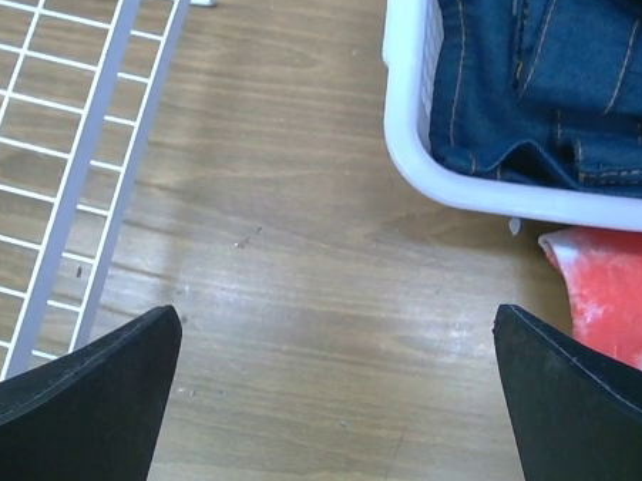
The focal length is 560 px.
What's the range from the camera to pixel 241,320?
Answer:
It's about 13.3in away.
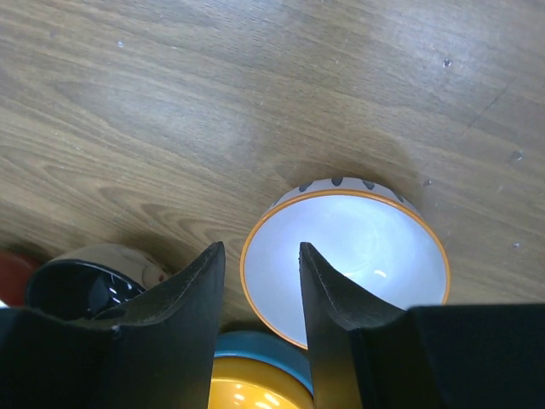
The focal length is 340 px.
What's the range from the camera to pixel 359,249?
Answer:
It's about 8.7in away.
